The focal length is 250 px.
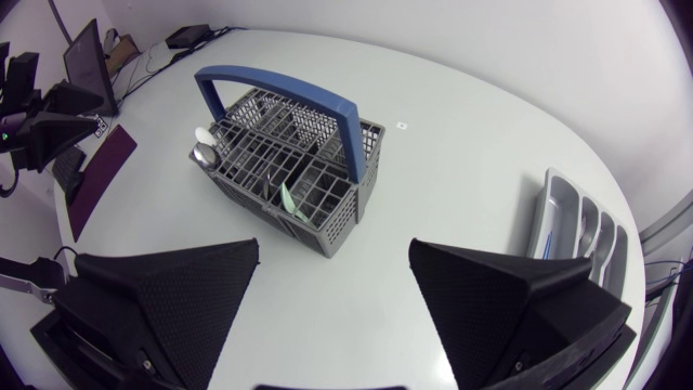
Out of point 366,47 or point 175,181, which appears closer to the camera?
point 175,181

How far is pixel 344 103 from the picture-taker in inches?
6.97

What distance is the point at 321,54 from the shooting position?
1.936ft

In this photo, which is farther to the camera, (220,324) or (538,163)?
(538,163)

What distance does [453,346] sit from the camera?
0.063 m

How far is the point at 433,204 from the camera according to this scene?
0.353 meters

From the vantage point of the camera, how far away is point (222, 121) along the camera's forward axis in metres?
0.307

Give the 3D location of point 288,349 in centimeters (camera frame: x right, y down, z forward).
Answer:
(-6.3, 21.8, 26.4)

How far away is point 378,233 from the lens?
0.339 meters

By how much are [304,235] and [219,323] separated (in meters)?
0.218

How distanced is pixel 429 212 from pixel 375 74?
1.142ft

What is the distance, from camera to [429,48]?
53.7 centimetres

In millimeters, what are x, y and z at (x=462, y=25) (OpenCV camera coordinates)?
(294, -366, 432)

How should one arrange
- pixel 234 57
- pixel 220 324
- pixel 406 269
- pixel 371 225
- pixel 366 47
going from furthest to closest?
pixel 234 57 > pixel 366 47 > pixel 371 225 > pixel 406 269 > pixel 220 324

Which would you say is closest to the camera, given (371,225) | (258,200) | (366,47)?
(258,200)

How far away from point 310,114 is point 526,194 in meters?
0.387

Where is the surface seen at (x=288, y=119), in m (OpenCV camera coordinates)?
(-0.065, -0.085, 0.321)

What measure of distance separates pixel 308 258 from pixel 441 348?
223 millimetres

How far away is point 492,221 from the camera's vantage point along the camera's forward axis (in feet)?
1.073

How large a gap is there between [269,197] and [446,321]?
8.44 inches

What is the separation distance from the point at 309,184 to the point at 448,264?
19.2cm

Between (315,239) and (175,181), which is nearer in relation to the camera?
(315,239)

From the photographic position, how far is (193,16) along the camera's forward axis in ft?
2.682
